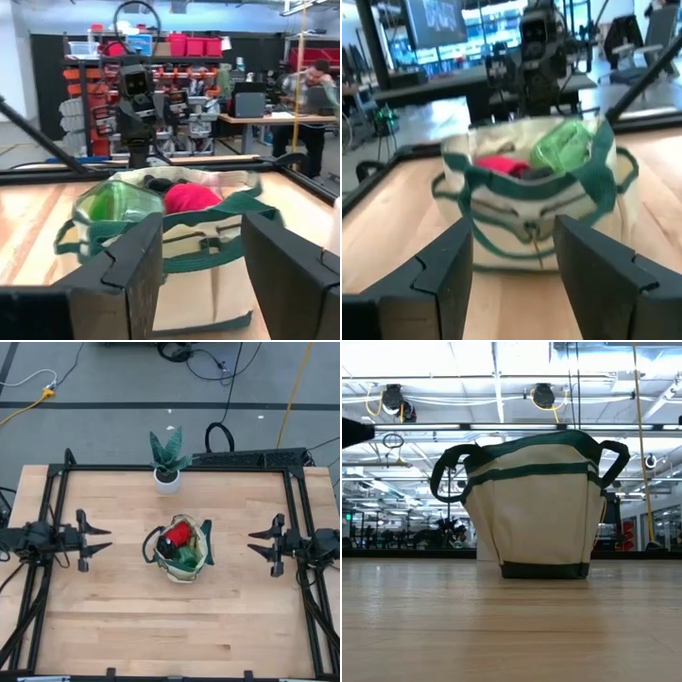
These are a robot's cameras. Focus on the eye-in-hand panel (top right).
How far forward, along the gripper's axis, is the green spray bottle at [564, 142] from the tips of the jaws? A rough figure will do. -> 20 centimeters
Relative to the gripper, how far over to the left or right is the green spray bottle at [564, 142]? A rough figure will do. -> right: 7 centimeters
